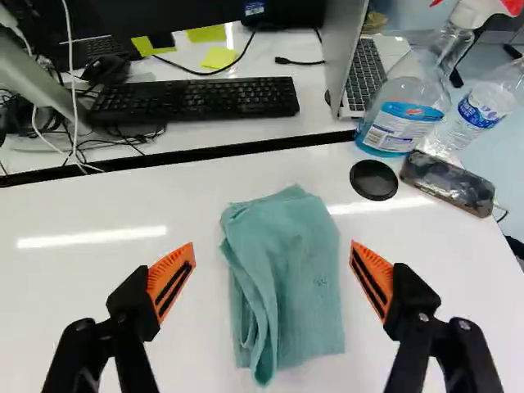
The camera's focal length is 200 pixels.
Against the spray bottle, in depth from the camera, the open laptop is farther.
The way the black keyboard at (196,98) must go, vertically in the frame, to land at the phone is down.
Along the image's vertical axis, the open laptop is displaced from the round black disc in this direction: up.
